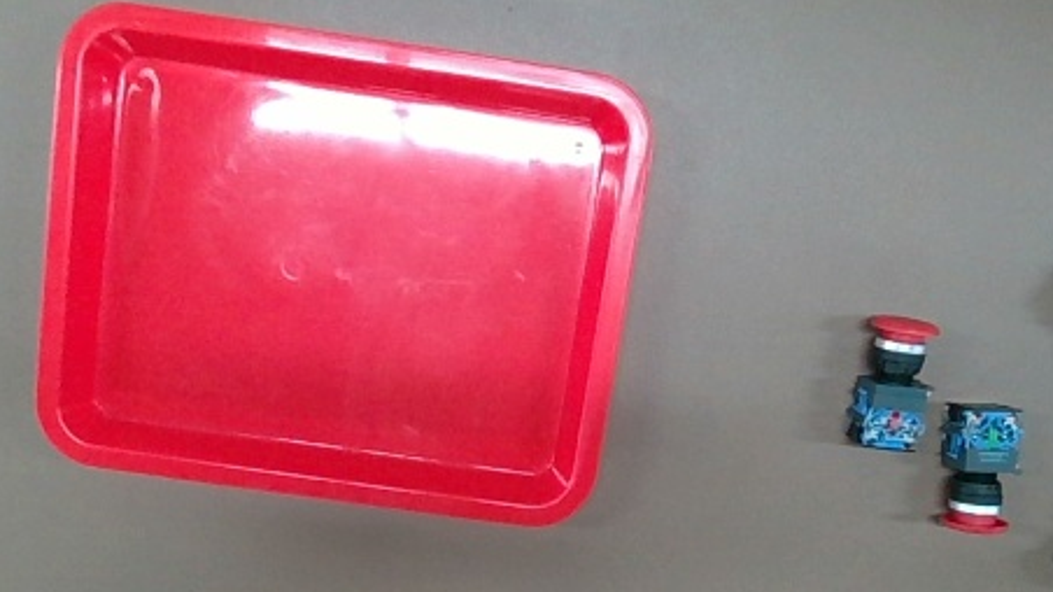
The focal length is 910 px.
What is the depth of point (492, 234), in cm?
54.1
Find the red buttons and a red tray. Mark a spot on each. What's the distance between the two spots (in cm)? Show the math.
Red buttons: at (891, 385), depth ≈ 53.4 cm
Red tray: at (68, 276), depth ≈ 51.8 cm
Gap in the image plane ≈ 48.5 cm
Depth gap = 53.4 − 51.8 = 1.6 cm
Total distance = √(gap in the image plane² + depth gap²) = √(48.5² + 1.6²) = 48.5 cm
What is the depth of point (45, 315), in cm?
51.8
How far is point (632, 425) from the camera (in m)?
0.563
